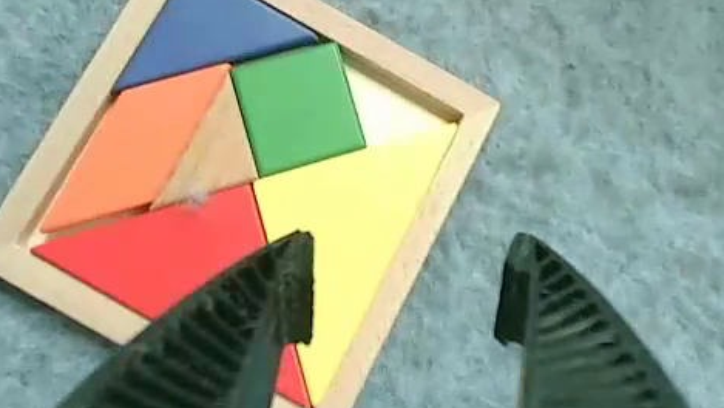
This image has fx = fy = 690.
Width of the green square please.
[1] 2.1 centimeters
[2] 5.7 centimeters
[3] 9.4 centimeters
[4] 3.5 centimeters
4
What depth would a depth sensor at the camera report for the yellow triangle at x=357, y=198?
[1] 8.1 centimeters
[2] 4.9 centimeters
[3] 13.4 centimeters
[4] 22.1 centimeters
4
